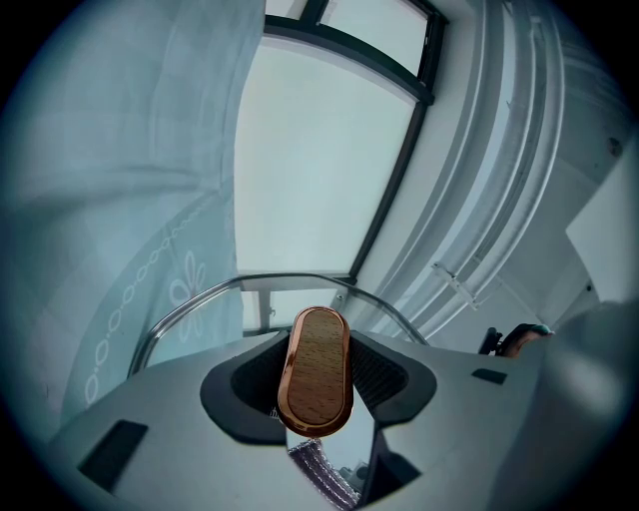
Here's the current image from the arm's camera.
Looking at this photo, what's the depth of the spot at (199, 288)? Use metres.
Roughly 0.238 m.
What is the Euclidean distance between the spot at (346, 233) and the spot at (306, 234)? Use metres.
Roughly 0.350 m.
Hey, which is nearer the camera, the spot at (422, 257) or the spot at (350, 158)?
The spot at (350, 158).
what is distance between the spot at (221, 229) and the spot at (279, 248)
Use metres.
Roughly 0.711 m.
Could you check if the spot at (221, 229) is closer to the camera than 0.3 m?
No.
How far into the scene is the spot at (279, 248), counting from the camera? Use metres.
Roughly 1.117 m.
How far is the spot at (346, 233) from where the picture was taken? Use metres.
Roughly 1.231 m.
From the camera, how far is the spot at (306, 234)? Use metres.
Roughly 1.118 m.
